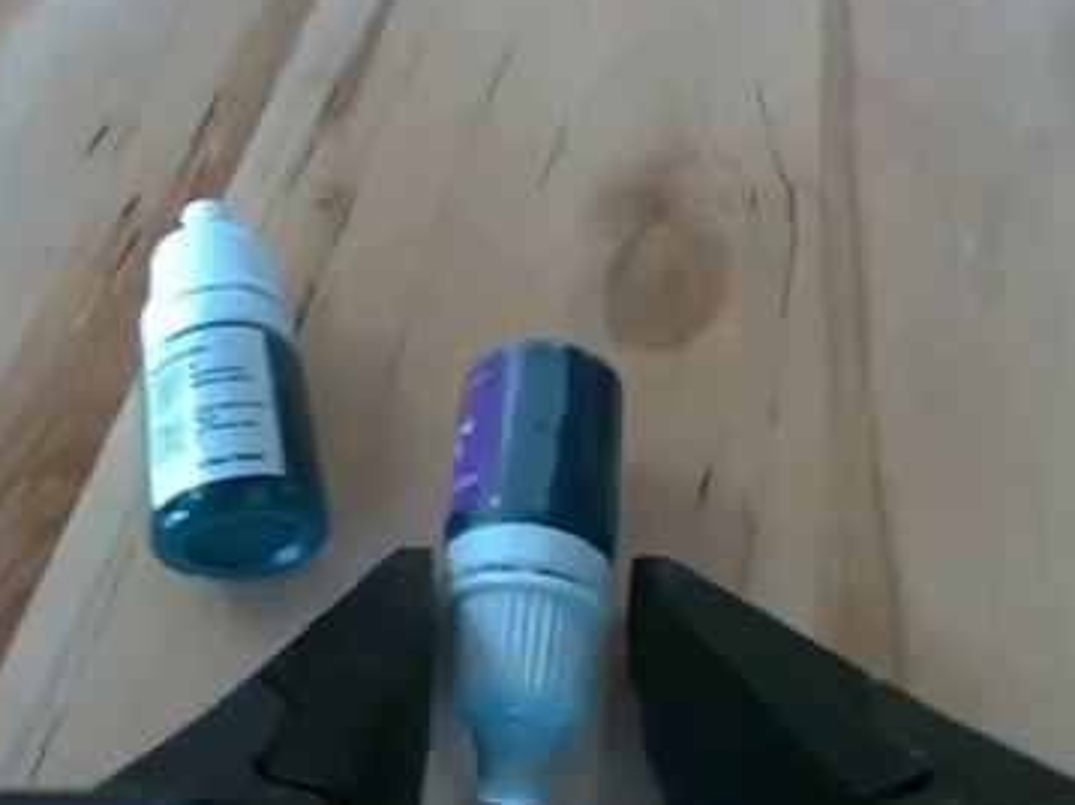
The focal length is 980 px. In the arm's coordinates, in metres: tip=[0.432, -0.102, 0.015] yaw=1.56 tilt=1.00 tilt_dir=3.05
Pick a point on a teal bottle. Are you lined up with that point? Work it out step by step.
Teal bottle: at (226, 425)
Where the gripper would land if lowered straight down: (549, 604)
Error right in the image ≈ -0.036 m
Error up in the image ≈ 0.014 m
Image right, in the arm's axes = (cos(yaw), sin(yaw)) = (cos(1.56), sin(1.56)) = (0.011, 1.000)
Image up, in the arm's axes = (-sin(yaw), cos(yaw)) = (-1.000, 0.011)
Move = error right × image right + error up × image up = -0.036 × (0.011, 1.000) + 0.014 × (-1.000, 0.011) = (-0.014, -0.036) m
Goal = tip + move = (0.432, -0.102) + (-0.014, -0.036) = (0.418, -0.138) m
Length of the move = √((-0.014)² + (-0.036)²) = 0.039 m
Lined up (within 0.02 m)? 0.039 ≥ 0.02, so no
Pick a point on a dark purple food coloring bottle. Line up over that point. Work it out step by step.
Dark purple food coloring bottle: at (535, 443)
Where the gripper would land if lowered straight down: (549, 604)
Error right in the image ≈ -0.003 m
Error up in the image ≈ 0.011 m
Image right, in the arm's axes = (cos(yaw), sin(yaw)) = (cos(1.56), sin(1.56)) = (0.011, 1.000)
Image up, in the arm's axes = (-sin(yaw), cos(yaw)) = (-1.000, 0.011)
Move = error right × image right + error up × image up = -0.003 × (0.011, 1.000) + 0.011 × (-1.000, 0.011) = (-0.011, -0.003) m
Goal = tip + move = (0.432, -0.102) + (-0.011, -0.003) = (0.421, -0.105) m
Length of the move = √((-0.011)² + (-0.003)²) = 0.011 m
Lined up before moving (within 0.02 m)? 0.011 < 0.02, so yes
